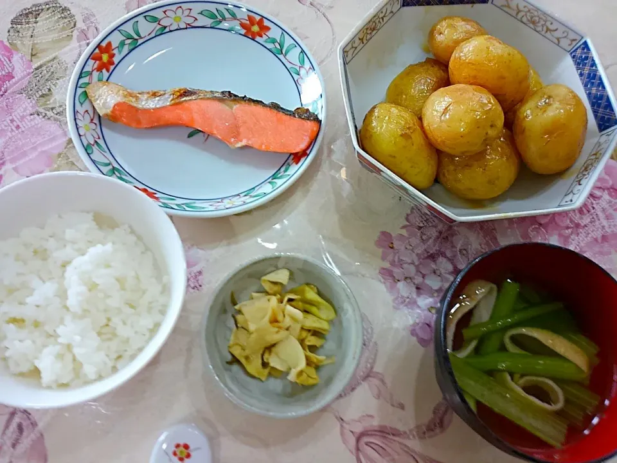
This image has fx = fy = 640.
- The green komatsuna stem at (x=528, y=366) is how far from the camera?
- 35.4 centimeters
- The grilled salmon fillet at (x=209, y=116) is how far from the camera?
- 42.4 centimeters
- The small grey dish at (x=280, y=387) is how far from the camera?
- 37.0 centimeters
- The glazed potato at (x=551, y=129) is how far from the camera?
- 35.9 centimeters
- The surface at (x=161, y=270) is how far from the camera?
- 37.4 centimeters
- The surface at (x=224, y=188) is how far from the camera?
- 42.0 centimeters
